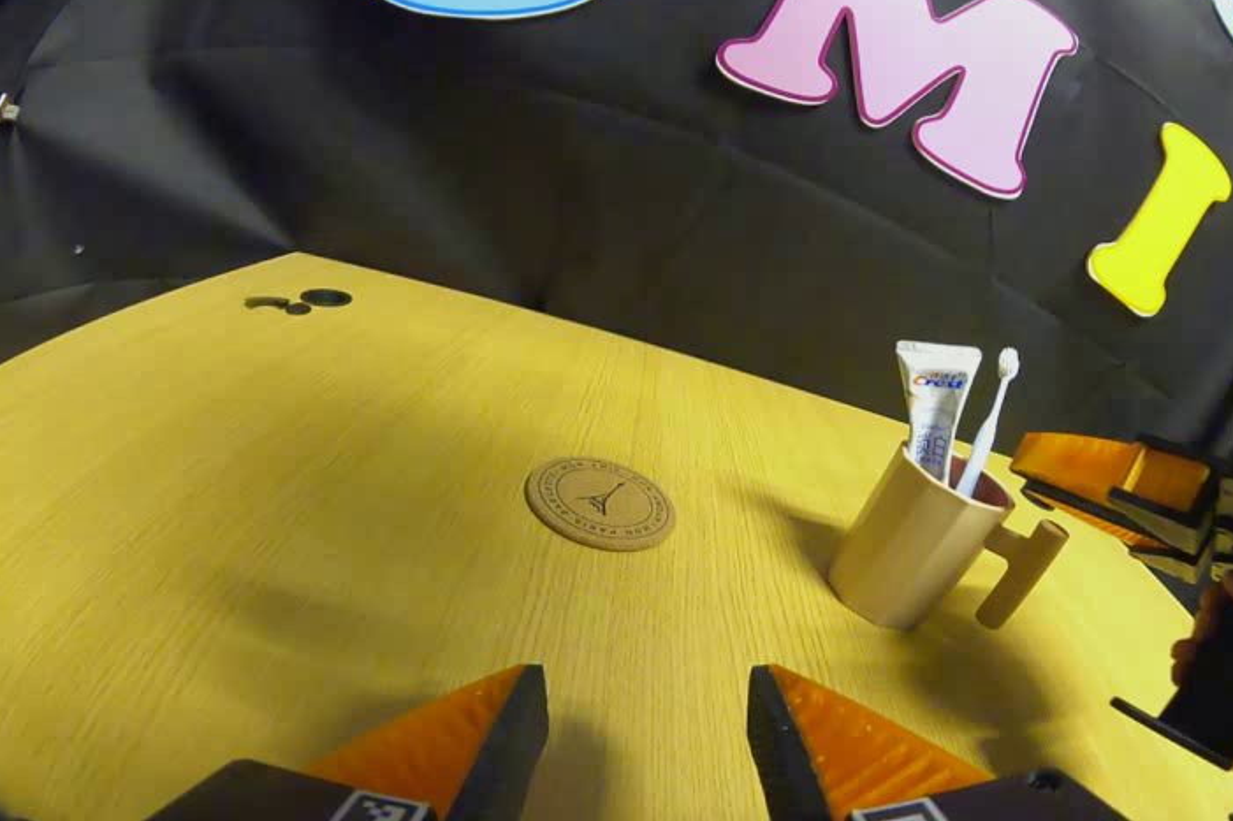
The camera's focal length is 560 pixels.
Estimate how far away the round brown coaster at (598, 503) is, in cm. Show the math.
Real size ≈ 9.1 cm
Opposite edges: (526, 482), (672, 526)
Apparent size = √((672 - 526)² + (526 - 482)²) = 152 px
Depth = focal length · real size / apparent size = 560 · 9.1 / 152 = 33.5 cm
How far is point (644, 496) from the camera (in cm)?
35.2
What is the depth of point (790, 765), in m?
0.094
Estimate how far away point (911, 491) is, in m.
0.274
